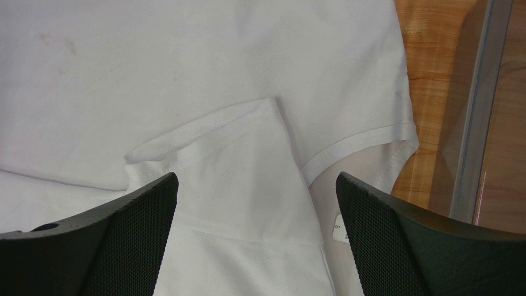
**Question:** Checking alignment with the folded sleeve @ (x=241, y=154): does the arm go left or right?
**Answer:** left

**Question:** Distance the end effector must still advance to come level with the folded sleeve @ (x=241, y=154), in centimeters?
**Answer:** 7.1

